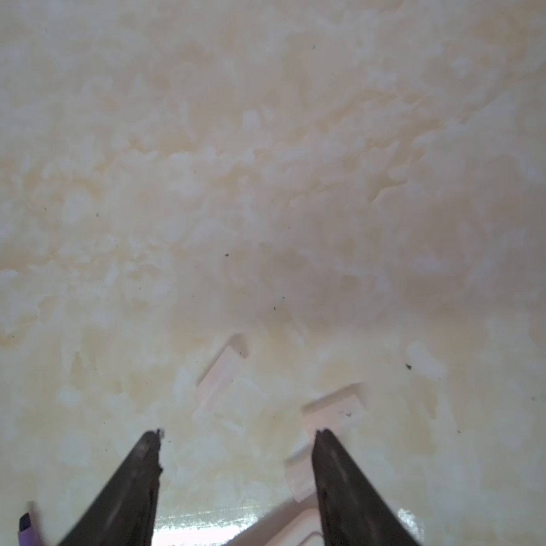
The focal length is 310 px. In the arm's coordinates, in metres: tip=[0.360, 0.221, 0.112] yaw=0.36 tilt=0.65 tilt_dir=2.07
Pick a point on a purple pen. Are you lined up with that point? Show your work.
Purple pen: at (26, 520)
Spot straight below the gripper: (249, 388)
Gap right in the image ≈ -0.138 m
Gap up in the image ≈ -0.072 m
Image right, in the arm's axes = (cos(yaw), sin(yaw)) = (cos(0.36), sin(0.36)) = (0.936, 0.352)
Image up, in the arm's axes = (-sin(yaw), cos(yaw)) = (-0.352, 0.936)
Move = gap right × image right + gap up × image up = -0.138 × (0.936, 0.352) + (-0.072) × (-0.352, 0.936) = (-0.104, -0.116) m
Goal = tip + move = (0.360, 0.221) + (-0.104, -0.116) = (0.256, 0.105) m
Length of the move = √((-0.104)² + (-0.116)²) = 0.156 m
Lined up (within 0.02 m)? 0.156 ≥ 0.02, so no
